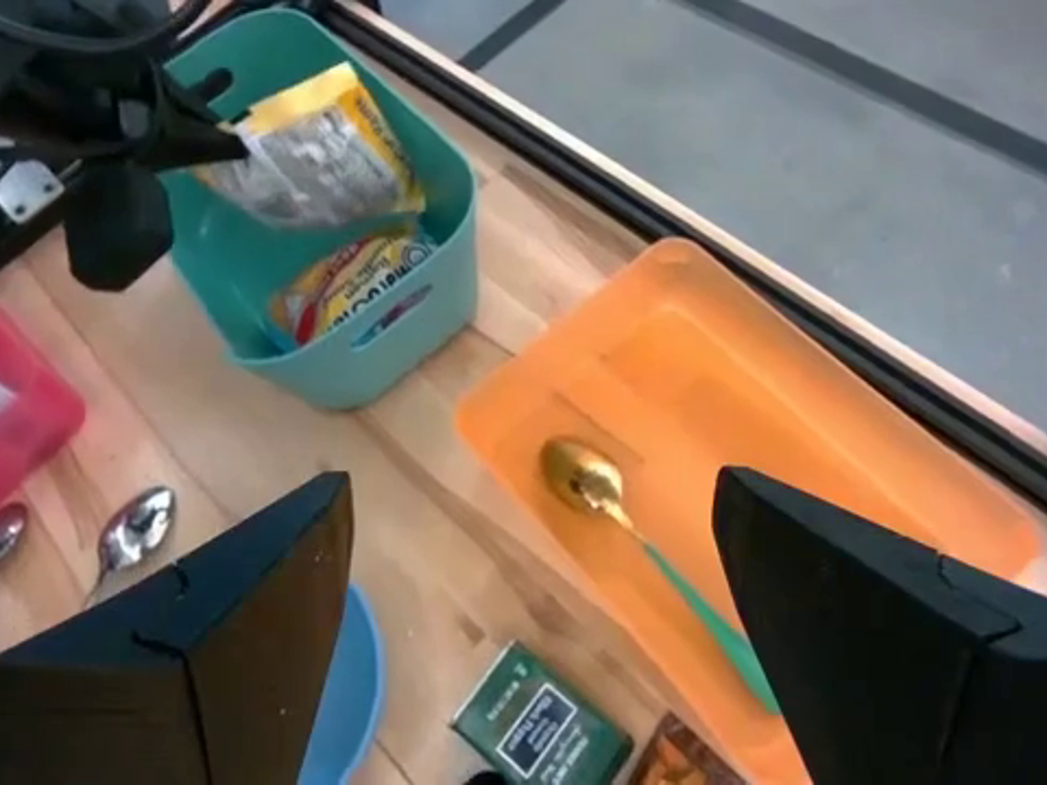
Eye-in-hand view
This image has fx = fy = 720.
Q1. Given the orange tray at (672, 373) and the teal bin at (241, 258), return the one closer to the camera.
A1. The nearer one is the orange tray.

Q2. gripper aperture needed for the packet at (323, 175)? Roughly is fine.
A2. That'd be about 11 cm.

